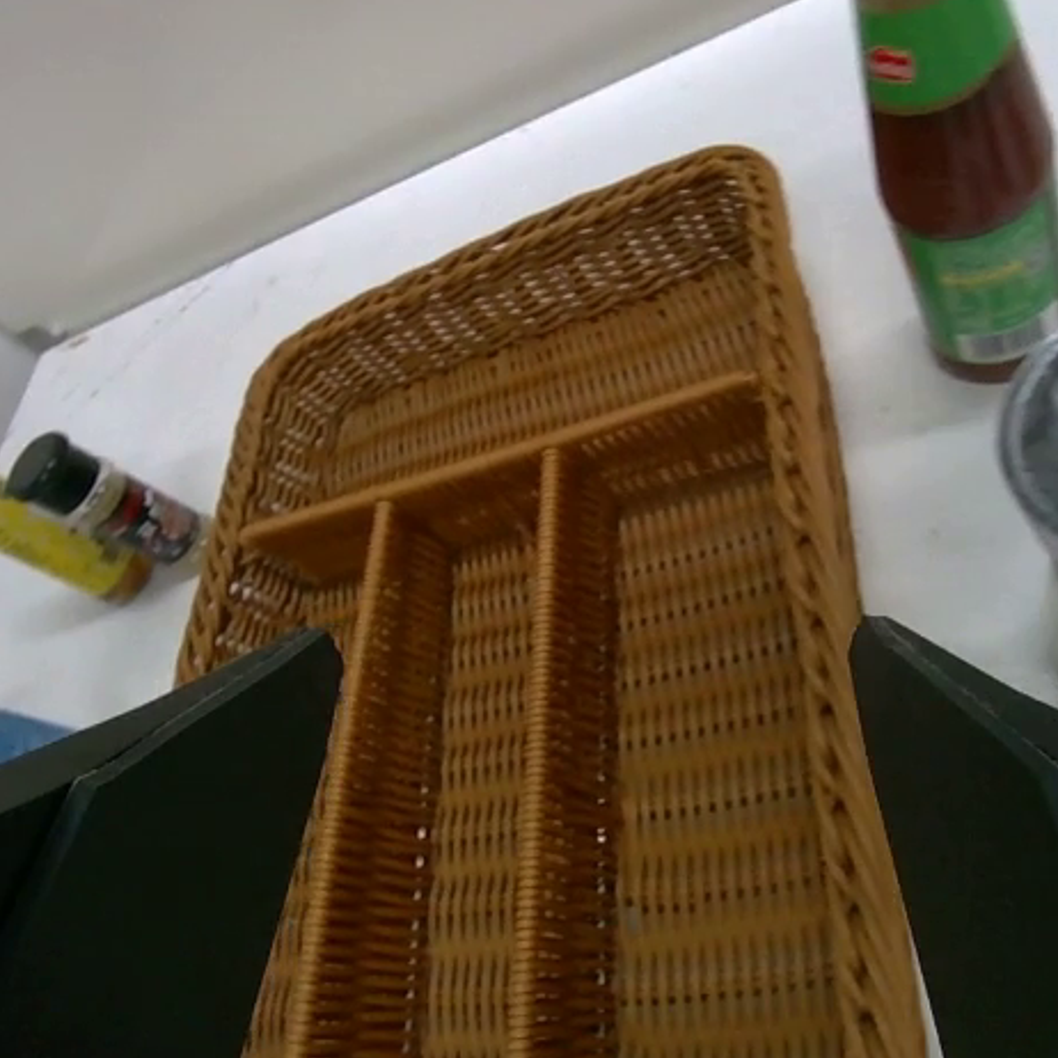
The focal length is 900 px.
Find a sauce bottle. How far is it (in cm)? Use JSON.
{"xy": [962, 127], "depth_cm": 24.4}
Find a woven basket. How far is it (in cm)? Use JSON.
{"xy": [539, 472], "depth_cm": 36.2}
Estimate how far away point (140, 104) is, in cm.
60.5
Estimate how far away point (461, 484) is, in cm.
37.1
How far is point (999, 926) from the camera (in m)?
0.091
